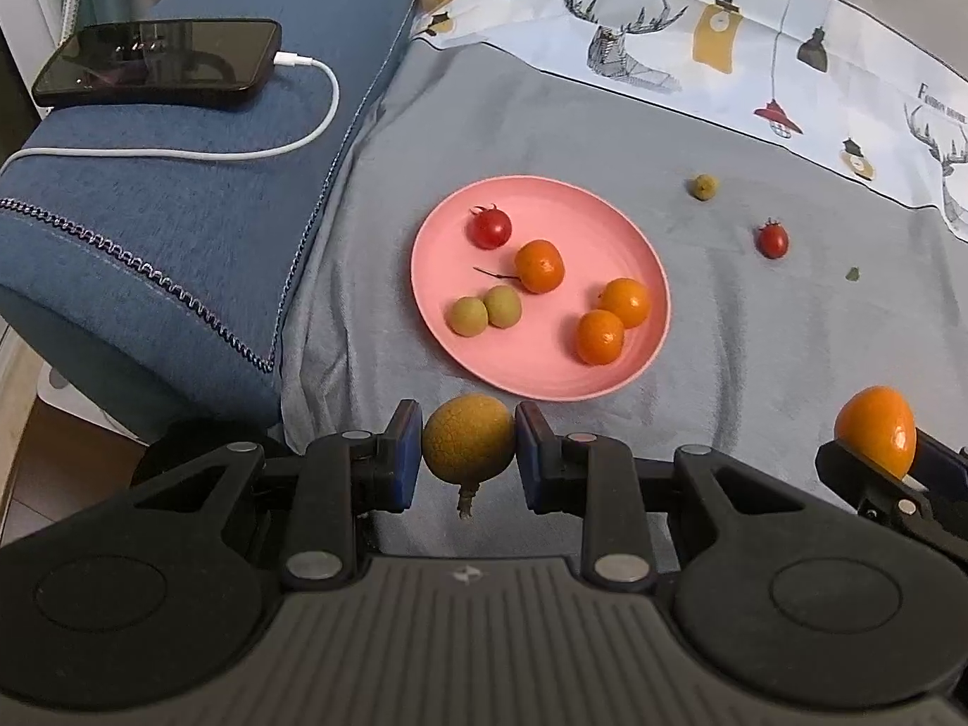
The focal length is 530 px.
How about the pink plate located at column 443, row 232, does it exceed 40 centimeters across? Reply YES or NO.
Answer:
NO
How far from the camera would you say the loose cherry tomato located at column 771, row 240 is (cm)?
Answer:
Depth: 45.7 centimeters.
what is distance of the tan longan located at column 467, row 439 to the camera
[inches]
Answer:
I'd say 5.1 inches.
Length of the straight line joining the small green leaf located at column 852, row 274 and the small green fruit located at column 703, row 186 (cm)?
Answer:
I'd say 20.7 centimeters.
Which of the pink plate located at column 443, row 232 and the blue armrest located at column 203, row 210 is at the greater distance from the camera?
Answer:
I think the pink plate.
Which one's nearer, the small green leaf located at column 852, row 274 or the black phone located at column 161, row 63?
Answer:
Should be the black phone.
